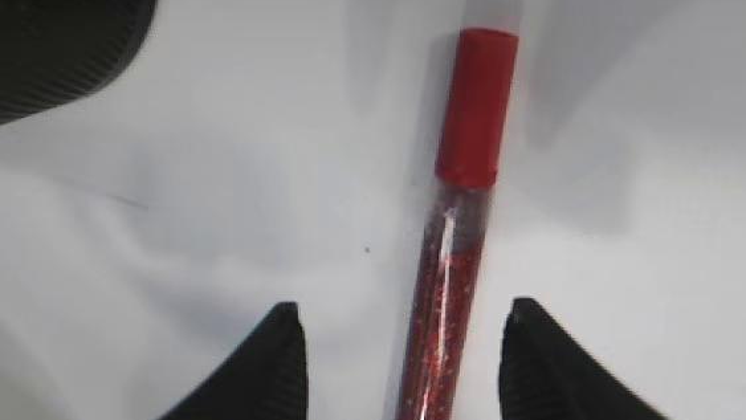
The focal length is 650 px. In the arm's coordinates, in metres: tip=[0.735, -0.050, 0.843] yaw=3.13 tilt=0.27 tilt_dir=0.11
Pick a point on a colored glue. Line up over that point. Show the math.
Colored glue: pixel (457, 285)
Going straight down, the gripper lands at: (435, 230)
Offset right in the picture ≈ 0.006 m
Offset up in the picture ≈ -0.013 m
Picture right, in the arm's axes = (cos(yaw), sin(yaw)) = (cos(3.13), sin(3.13)) = (-1.000, 0.012)
Picture up, in the arm's axes = (-sin(yaw), cos(yaw)) = (-0.012, -1.000)
Move = offset right · picture right + offset up · picture up = 0.006 · (-1.000, 0.012) + (-0.013) · (-0.012, -1.000) = (-0.006, 0.013) m
Goal = tip + move = (0.735, -0.050) + (-0.006, 0.013) = (0.729, -0.037) m
Length of the move = √((-0.006)² + 0.013²) = 0.014 m
Lined up already (within 0.02 m)? 0.014 < 0.02, so yes
